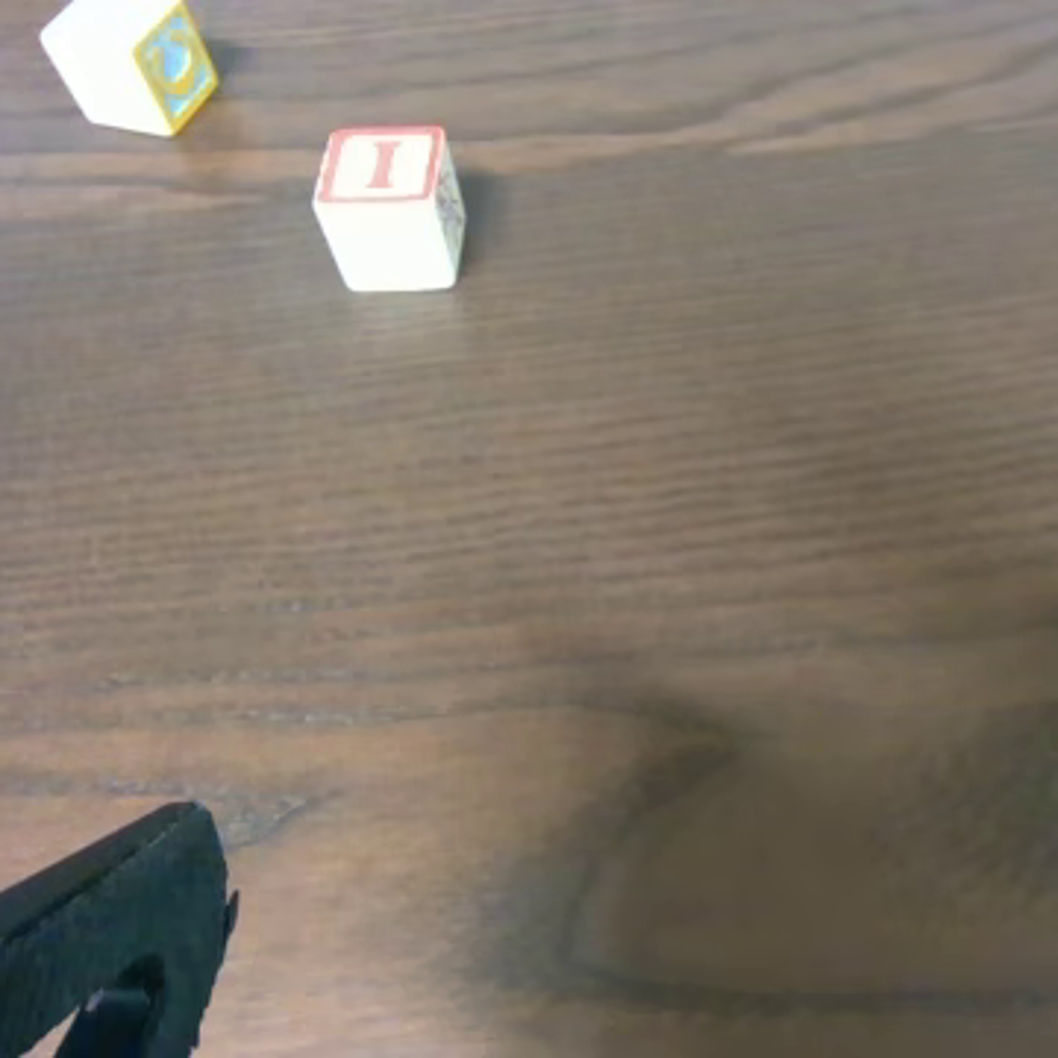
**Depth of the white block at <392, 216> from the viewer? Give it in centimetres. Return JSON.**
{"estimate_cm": 23.7}

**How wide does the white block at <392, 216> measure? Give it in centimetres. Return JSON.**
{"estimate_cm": 3.7}

